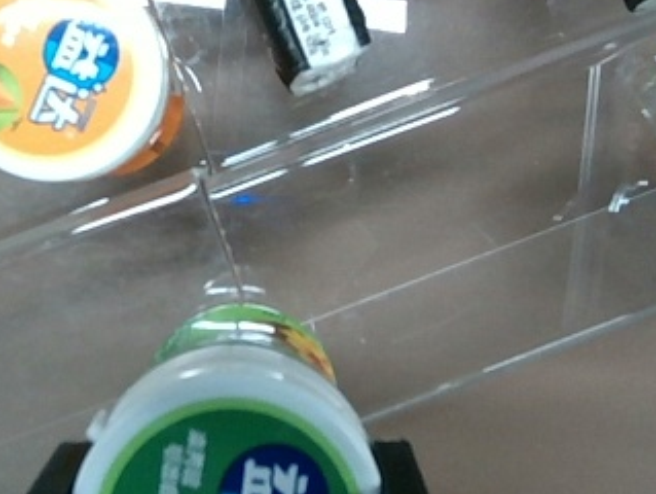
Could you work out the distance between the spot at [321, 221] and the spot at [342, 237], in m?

0.012

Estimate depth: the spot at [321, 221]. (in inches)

14.4

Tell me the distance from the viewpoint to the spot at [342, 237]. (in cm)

36.7

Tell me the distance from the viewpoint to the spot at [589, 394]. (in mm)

382

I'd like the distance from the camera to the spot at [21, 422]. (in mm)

358

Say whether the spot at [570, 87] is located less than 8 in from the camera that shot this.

No

